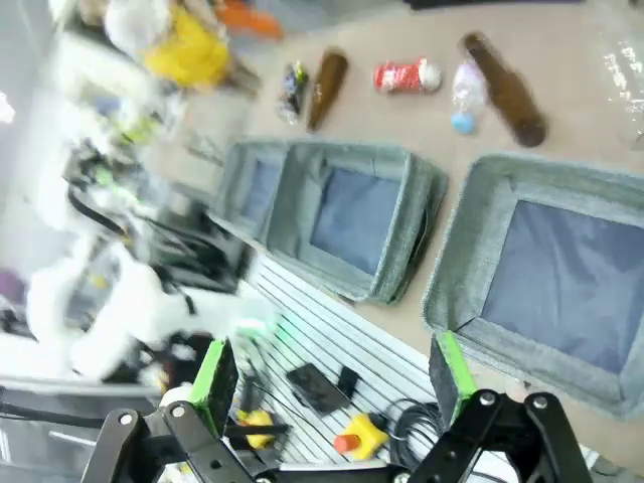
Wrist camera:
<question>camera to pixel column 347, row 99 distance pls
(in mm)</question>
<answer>744 millimetres</answer>
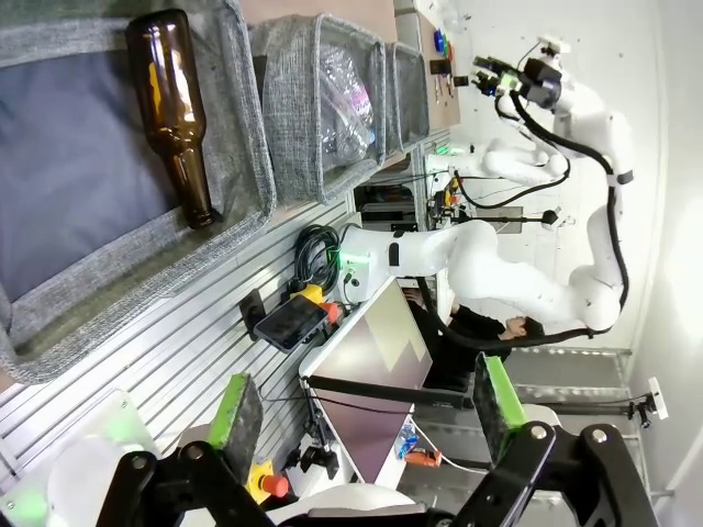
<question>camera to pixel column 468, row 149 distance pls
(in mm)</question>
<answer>2597 millimetres</answer>
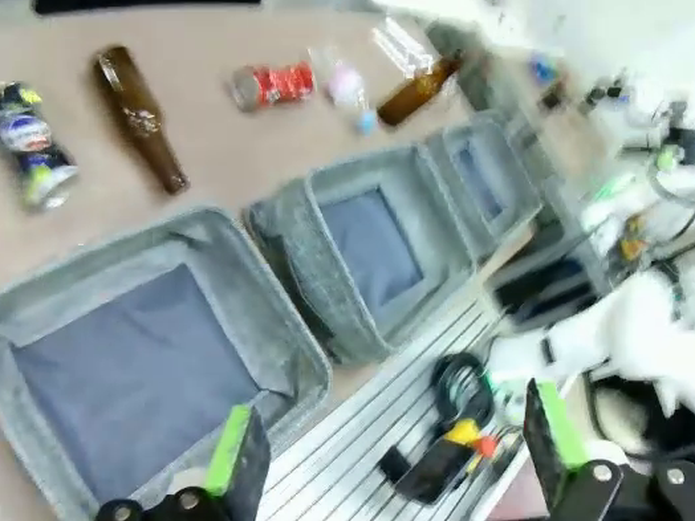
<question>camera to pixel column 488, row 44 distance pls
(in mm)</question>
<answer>1680 millimetres</answer>
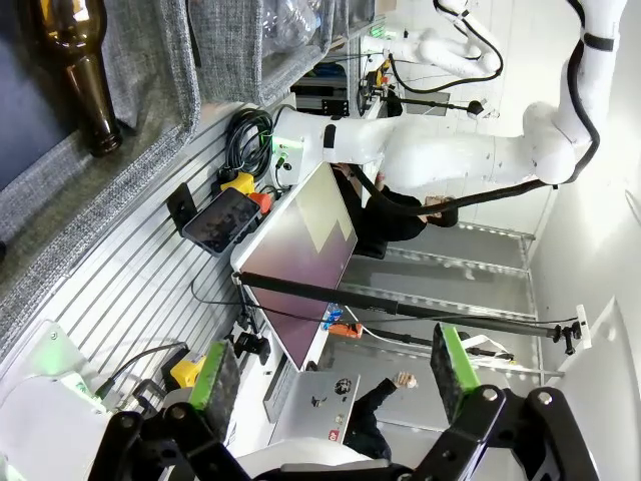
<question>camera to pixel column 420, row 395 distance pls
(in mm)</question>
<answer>2855 millimetres</answer>
